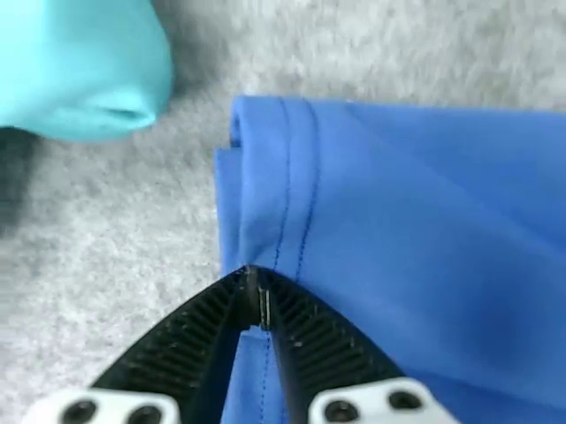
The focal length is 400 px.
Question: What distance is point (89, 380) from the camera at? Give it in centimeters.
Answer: 13.6 cm

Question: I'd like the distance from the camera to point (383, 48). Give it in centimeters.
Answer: 12.3 cm

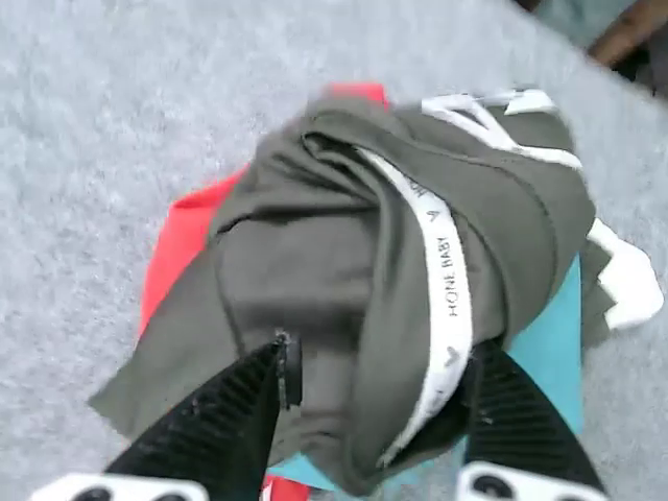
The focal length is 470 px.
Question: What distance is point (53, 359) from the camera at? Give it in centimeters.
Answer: 25.2 cm

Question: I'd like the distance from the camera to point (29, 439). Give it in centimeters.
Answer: 24.5 cm

